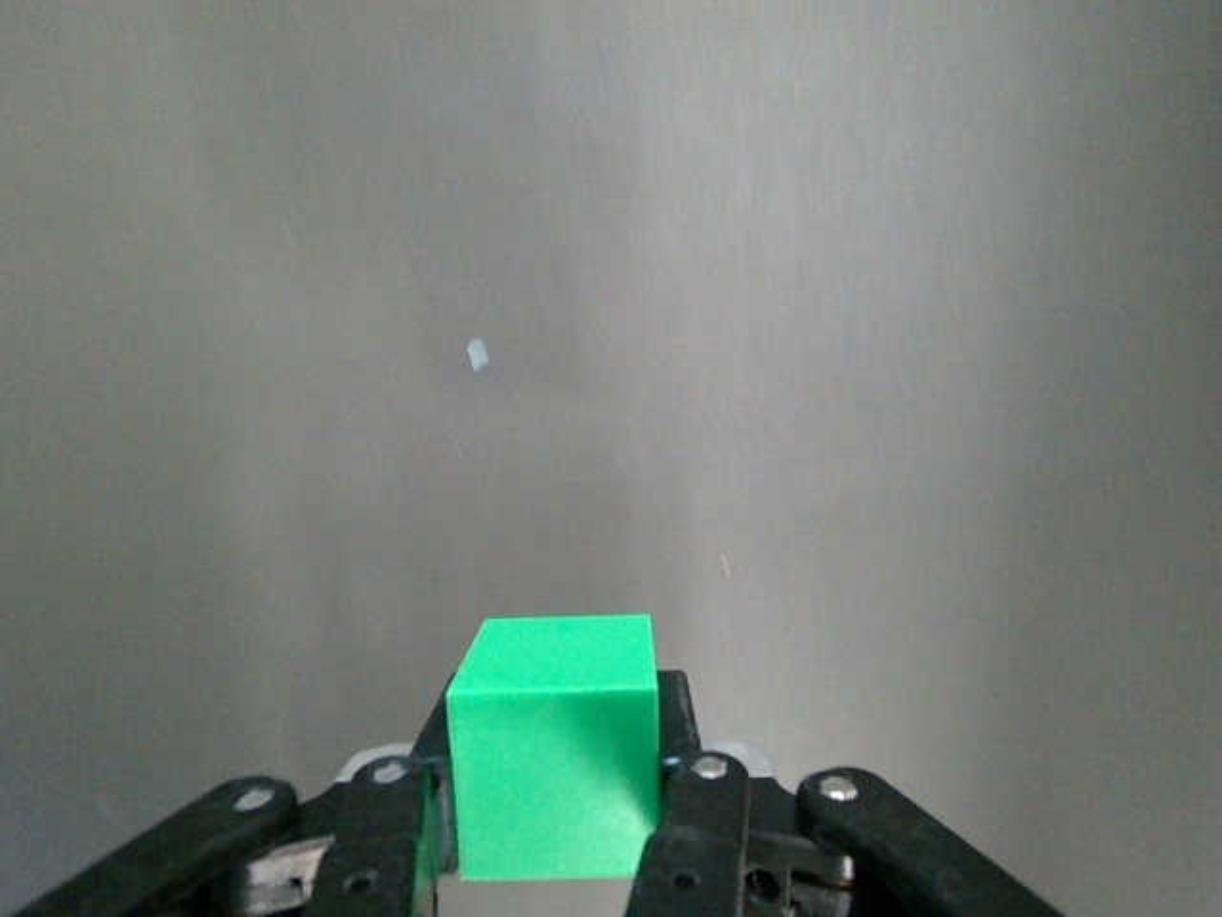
Question: For a two-finger grasp, how wide is the green cube (cm)?
Answer: approx. 3.4 cm

Question: In this picture, how far from the camera is the green cube (cm)?
Answer: approx. 12.0 cm

